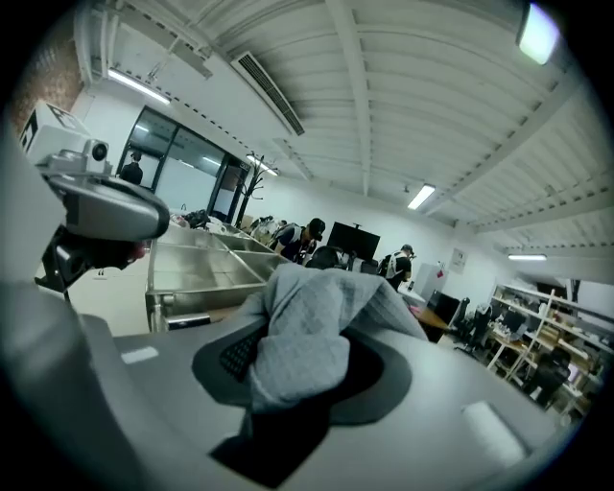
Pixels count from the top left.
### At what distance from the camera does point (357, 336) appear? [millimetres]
about 66 millimetres

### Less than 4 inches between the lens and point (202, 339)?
yep

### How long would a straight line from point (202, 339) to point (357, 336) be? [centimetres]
about 7.7 centimetres

